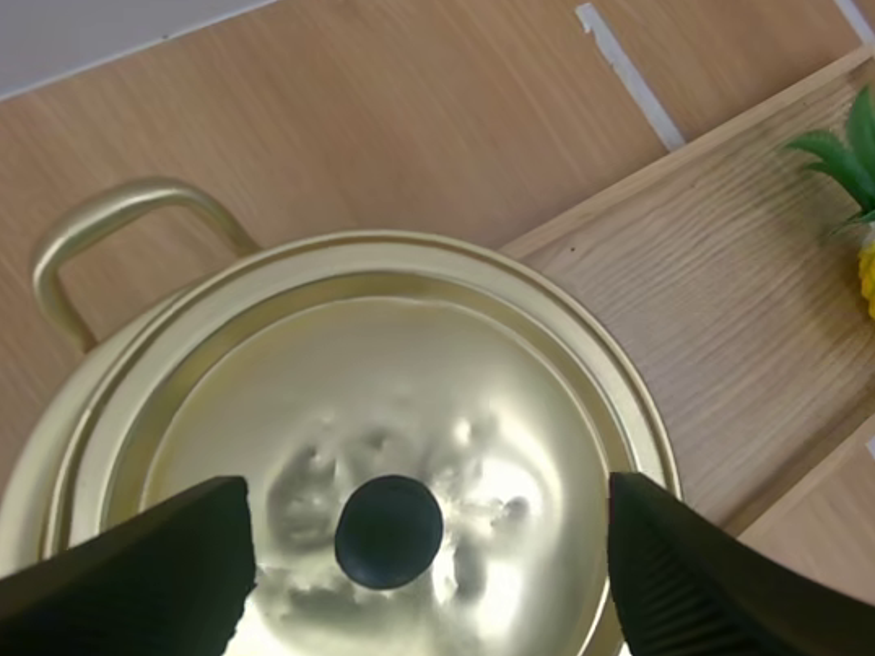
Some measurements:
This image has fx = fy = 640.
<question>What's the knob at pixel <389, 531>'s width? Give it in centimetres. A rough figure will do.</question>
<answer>3 centimetres</answer>
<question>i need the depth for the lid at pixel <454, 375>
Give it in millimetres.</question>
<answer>187 millimetres</answer>
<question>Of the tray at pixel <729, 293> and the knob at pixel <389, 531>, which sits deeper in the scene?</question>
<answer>the tray</answer>
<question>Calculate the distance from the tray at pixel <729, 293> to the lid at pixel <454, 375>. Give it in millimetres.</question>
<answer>170 millimetres</answer>
